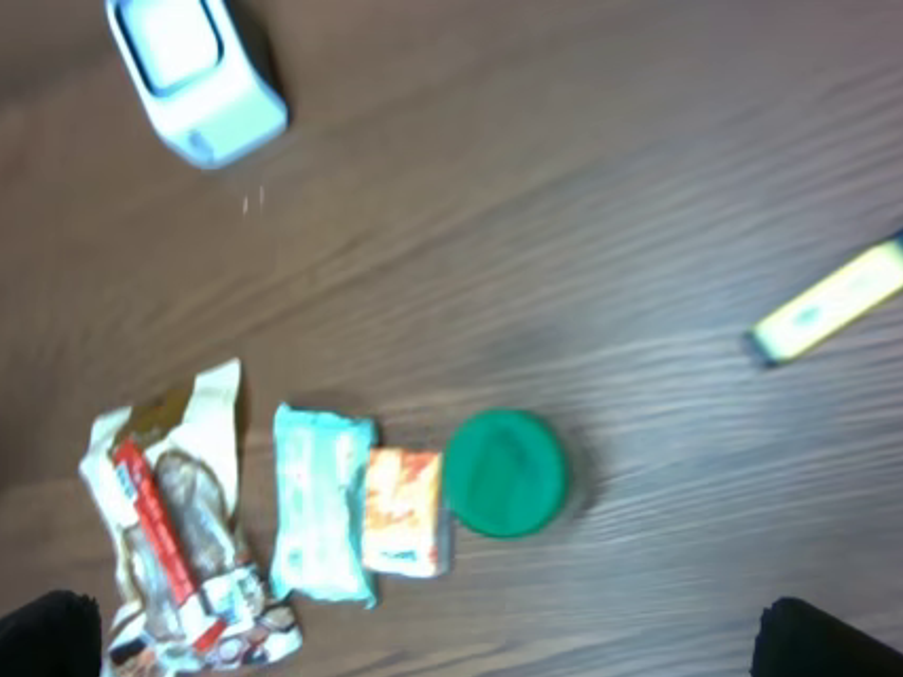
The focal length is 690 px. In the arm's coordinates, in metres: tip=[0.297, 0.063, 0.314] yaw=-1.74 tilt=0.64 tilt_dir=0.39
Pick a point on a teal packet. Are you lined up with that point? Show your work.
Teal packet: at (322, 441)
Going straight down, the gripper lands at: (641, 493)
Offset right in the picture ≈ -0.196 m
Offset up in the picture ≈ 0.028 m
Picture right, in the arm's axes = (cos(yaw), sin(yaw)) = (cos(-1.74), sin(-1.74)) = (-0.168, -0.986)
Picture up, in the arm's axes = (-sin(yaw), cos(yaw)) = (0.986, -0.168)
Move = offset right × picture right + offset up × picture up = -0.196 × (-0.168, -0.986) + 0.028 × (0.986, -0.168) = (0.061, 0.189) m
Goal = tip + move = (0.297, 0.063) + (0.061, 0.189) = (0.358, 0.252) m
Distance to move = √(0.061² + 0.189²) = 0.199 m
Lined up (within 0.02 m)? 0.199 ≥ 0.02, so no
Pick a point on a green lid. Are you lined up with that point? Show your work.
Green lid: at (506, 464)
Going straight down, the gripper lands at: (641, 493)
Offset right in the picture ≈ -0.058 m
Offset up in the picture ≈ 0.018 m
Picture right, in the arm's axes = (cos(yaw), sin(yaw)) = (cos(-1.74), sin(-1.74)) = (-0.168, -0.986)
Picture up, in the arm's axes = (-sin(yaw), cos(yaw)) = (0.986, -0.168)
Move = offset right × picture right + offset up × picture up = -0.058 × (-0.168, -0.986) + 0.018 × (0.986, -0.168) = (0.027, 0.054) m
Goal = tip + move = (0.297, 0.063) + (0.027, 0.054) = (0.324, 0.117) m
Distance to move = √(0.027² + 0.054²) = 0.060 m
Lined up (within 0.02 m)? 0.060 ≥ 0.02, so no
